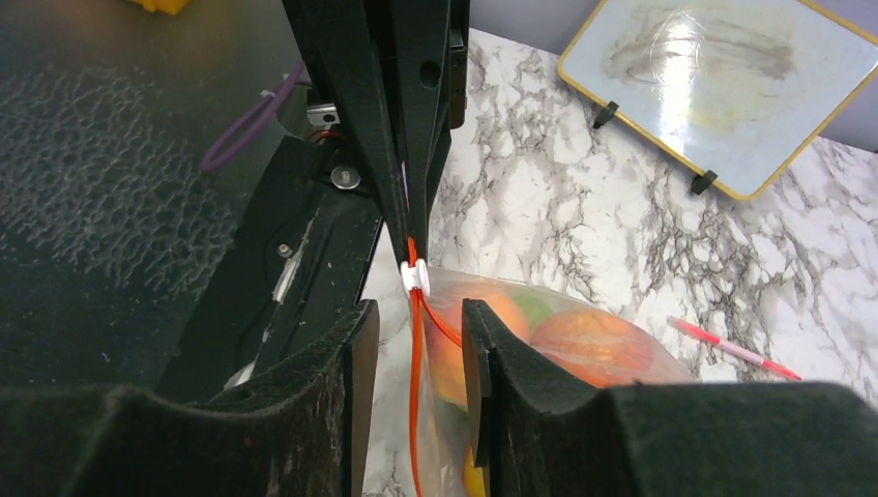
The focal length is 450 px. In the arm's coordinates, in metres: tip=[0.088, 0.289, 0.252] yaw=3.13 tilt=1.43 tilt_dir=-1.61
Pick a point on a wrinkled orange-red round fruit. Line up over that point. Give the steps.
Wrinkled orange-red round fruit: pixel (589, 341)
Going straight down, the gripper lands at: (366, 432)
Error right in the picture ≈ 0.103 m
Error up in the picture ≈ 0.020 m
Picture right, in the arm's axes = (cos(yaw), sin(yaw)) = (cos(3.13), sin(3.13)) = (-1.000, 0.012)
Picture up, in the arm's axes = (-sin(yaw), cos(yaw)) = (-0.012, -1.000)
Move = error right · picture right + error up · picture up = 0.103 · (-1.000, 0.012) + 0.020 · (-0.012, -1.000) = (-0.103, -0.019) m
Goal = tip + move = (0.088, 0.289) + (-0.103, -0.019) = (-0.015, 0.270) m
Distance to move = √((-0.103)² + (-0.019)²) = 0.105 m
Lined up before moving (within 0.02 m)? 0.105 ≥ 0.02, so no
